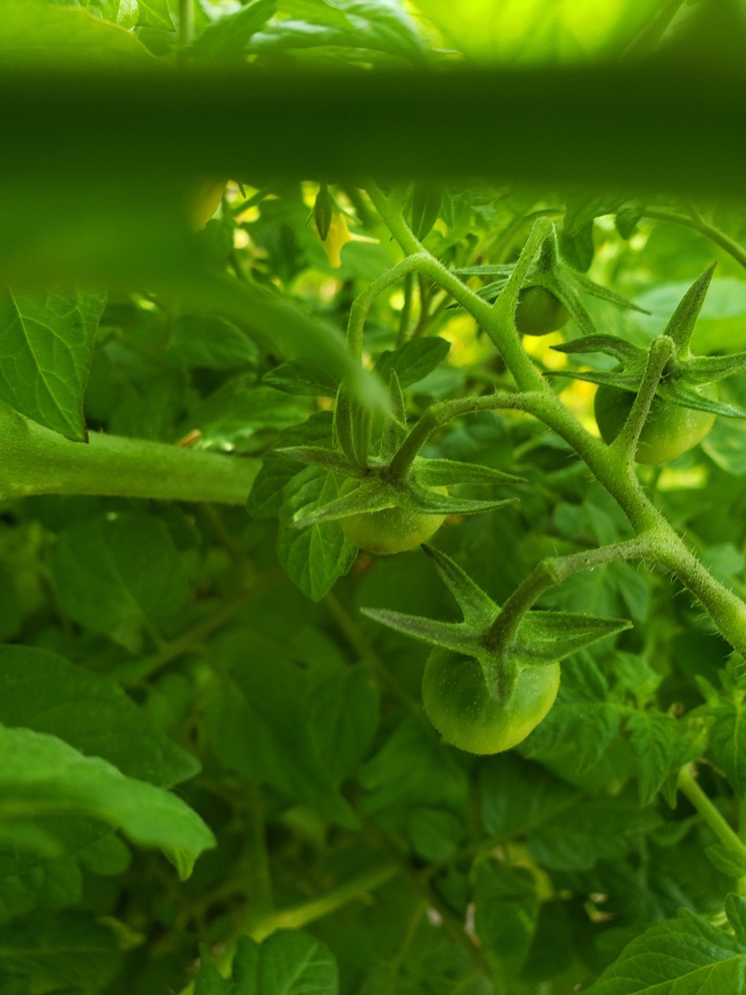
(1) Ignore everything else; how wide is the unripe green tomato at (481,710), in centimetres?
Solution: 1.5 centimetres
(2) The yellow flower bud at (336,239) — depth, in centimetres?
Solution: 21.1 centimetres
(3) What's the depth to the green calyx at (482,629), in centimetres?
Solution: 15.6 centimetres
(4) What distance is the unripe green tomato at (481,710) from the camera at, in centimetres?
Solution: 15.6 centimetres
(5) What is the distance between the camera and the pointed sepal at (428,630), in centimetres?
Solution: 15.4 centimetres
